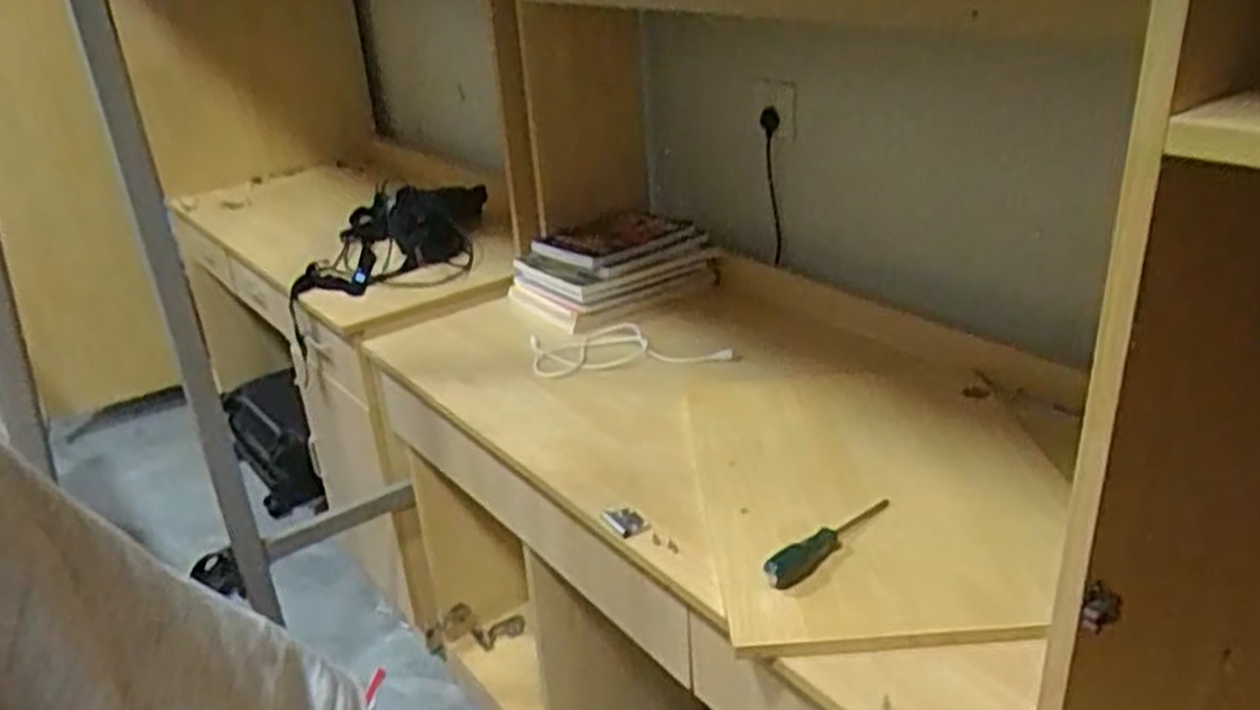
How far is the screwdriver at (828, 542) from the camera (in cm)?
94.4
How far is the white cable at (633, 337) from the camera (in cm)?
142.0
